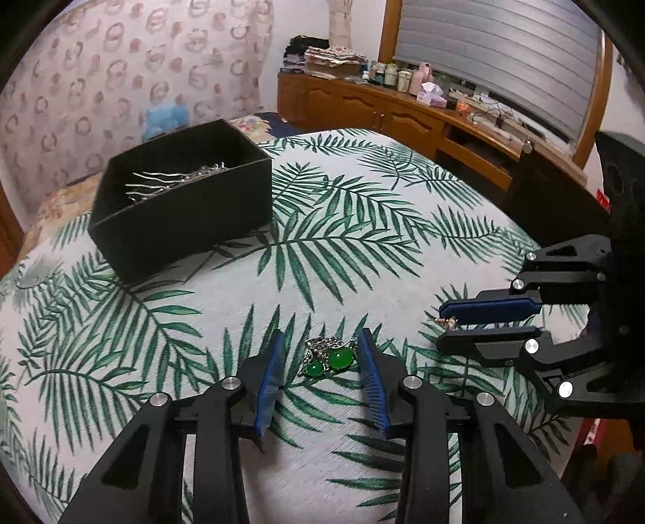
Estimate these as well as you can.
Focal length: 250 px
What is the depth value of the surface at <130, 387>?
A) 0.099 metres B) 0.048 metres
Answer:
A
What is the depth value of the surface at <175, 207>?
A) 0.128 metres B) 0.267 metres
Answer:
A
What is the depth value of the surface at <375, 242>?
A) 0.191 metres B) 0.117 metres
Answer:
A
